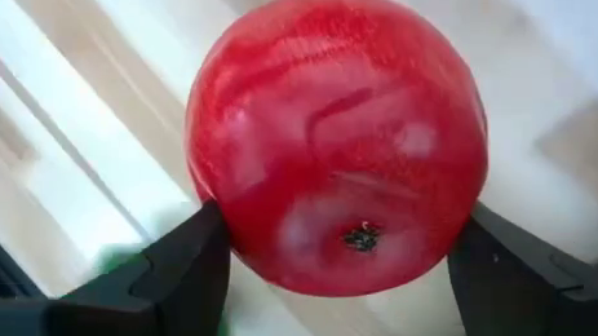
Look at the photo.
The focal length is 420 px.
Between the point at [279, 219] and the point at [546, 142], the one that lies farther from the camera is the point at [546, 142].
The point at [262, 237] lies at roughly 0.092 m from the camera.
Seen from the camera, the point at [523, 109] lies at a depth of 0.172 m.
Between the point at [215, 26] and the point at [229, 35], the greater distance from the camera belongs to the point at [215, 26].
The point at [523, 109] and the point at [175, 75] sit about 0.162 m from each other.
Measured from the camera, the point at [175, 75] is 0.211 m away.
